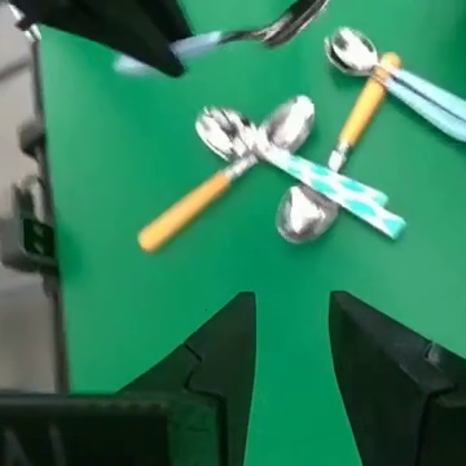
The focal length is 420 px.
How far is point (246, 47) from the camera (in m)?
0.419
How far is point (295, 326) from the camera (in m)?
0.315
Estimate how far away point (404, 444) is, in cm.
6.6
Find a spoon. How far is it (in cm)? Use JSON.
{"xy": [465, 122], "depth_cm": 31.8}
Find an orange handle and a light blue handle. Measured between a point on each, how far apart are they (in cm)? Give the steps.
Orange handle: pixel (189, 206), depth ≈ 36.7 cm
Light blue handle: pixel (194, 45), depth ≈ 21.7 cm
Offset across the image ≈ 7.6 cm
Depth offset = 36.7 − 21.7 = 15.0 cm
Straight-line distance = √(offset across the image² + depth offset²) = √(7.6² + 15.0²) = 16.8 cm
